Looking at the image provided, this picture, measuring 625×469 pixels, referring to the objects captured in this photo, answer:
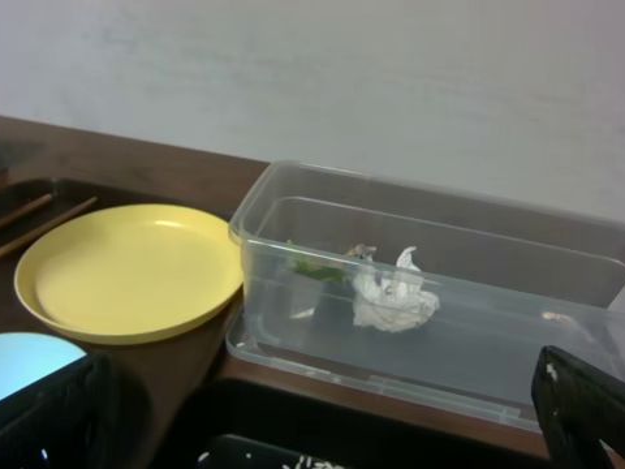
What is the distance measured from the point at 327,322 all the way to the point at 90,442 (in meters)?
0.213

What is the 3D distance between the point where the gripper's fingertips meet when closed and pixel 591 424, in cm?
5.3

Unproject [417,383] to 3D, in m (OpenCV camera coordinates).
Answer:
(0.076, 0.108, 0.304)

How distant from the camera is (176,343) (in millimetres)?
313

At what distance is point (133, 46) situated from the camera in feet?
1.913

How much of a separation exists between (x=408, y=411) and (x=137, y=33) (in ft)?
1.889

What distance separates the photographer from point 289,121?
0.592 metres

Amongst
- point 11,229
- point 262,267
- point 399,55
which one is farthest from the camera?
point 399,55

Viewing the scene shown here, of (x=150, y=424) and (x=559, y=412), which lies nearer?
(x=559, y=412)

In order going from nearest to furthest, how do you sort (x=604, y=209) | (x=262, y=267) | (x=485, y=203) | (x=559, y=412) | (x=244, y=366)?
(x=559, y=412), (x=262, y=267), (x=244, y=366), (x=485, y=203), (x=604, y=209)

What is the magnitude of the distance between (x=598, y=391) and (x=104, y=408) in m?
0.099

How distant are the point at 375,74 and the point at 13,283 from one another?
0.453m

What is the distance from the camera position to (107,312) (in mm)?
329

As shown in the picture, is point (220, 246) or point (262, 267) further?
point (220, 246)

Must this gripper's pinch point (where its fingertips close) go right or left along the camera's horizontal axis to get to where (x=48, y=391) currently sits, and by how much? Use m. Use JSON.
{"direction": "left", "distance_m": 0.049}

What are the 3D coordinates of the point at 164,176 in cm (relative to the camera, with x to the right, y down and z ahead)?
(-19.4, -7.6, 55.6)

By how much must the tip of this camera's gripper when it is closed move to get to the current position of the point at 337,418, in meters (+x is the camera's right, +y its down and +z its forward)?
(0.014, 0.071, 0.147)

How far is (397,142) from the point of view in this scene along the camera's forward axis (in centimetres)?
57.7

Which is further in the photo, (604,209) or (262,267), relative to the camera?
(604,209)

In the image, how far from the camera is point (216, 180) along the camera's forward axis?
56.1 centimetres

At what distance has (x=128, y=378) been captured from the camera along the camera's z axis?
0.283m

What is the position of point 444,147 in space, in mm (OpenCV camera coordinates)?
(179, -117, 569)

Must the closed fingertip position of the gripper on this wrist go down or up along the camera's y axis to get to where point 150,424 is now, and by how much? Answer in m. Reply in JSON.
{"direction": "down", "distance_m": 0.081}

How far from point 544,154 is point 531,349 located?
0.370 meters

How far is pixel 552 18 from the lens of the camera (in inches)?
18.79

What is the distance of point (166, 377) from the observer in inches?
11.32

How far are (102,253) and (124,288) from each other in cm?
5.8
